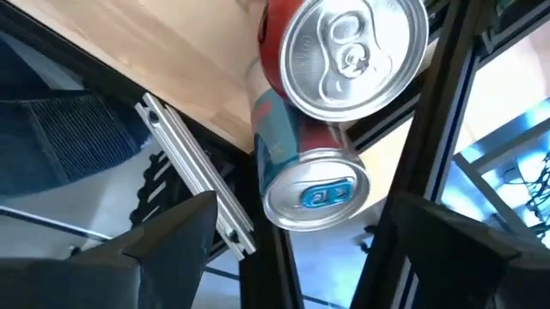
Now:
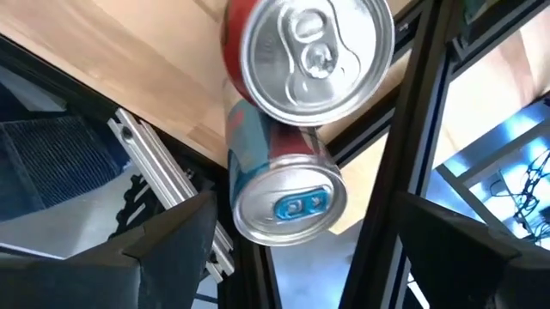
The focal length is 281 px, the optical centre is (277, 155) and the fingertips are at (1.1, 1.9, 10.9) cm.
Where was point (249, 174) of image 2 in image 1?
[279, 166]
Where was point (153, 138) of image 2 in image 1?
[178, 122]
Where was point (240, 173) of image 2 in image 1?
[269, 164]
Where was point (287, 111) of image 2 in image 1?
[318, 107]
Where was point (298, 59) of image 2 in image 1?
[333, 59]
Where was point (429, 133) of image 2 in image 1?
[451, 127]
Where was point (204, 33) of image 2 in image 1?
[230, 18]
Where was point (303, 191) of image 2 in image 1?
[329, 182]
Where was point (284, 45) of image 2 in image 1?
[322, 46]
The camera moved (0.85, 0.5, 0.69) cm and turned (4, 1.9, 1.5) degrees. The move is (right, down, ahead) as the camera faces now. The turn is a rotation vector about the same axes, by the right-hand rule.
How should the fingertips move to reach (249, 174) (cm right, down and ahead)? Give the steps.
Match in image 1: (279, 166)
Lens distortion: small
Without the rotation = (279, 166) rotated by (-4, -1.9, -1.5) degrees = (270, 186)
Shift in x = 270 - 249 = 21 px
Pixels from centre = 270 - 277 = -7 px
Depth = (focal length * move right - pixels from centre * move ahead) / shift = (281 * 0.85 - (-7) * 0.69) / 21 = (238.85 - (-4.83)) / 21 = 243.68 / 21 = 11.6 cm
Right of the camera = (x - centre x) * depth / focal length = (249 - 277) * 11.6 / 281 = -1.2 cm
Down from the camera = (y - centre y) * depth / focal length = (174 - 155) * 11.6 / 281 = 0.8 cm
Offset = (right, down, depth) - fingertips = (-1.2, 0.8, 11.6) - (1.1, 1.9, 10.9) = (-2.3, -1.1, 0.7) cm
Between the fingers? maybe
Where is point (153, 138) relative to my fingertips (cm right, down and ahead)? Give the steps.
Match in image 1: (178, 122)
Lens distortion: small
Without the rotation = (178, 122) rotated by (-4, -1.9, -1.5) degrees = (167, 144)
Shift in x = 167 - 153 = 14 px
Pixels from centre = 167 - 277 = -110 px
Depth = (focal length * move right - pixels from centre * move ahead) / shift = (281 * 0.85 - (-110) * 0.69) / 14 = (238.85 - (-75.9)) / 14 = 314.75 / 14 = 22.5 cm
Right of the camera = (x - centre x) * depth / focal length = (153 - 277) * 22.5 / 281 = -9.9 cm
Down from the camera = (y - centre y) * depth / focal length = (138 - 155) * 22.5 / 281 = -1.4 cm
Offset = (right, down, depth) - fingertips = (-9.9, -1.4, 22.5) - (1.1, 1.9, 10.9) = (-11.0, -3.3, 11.6) cm
Between the fingers? no
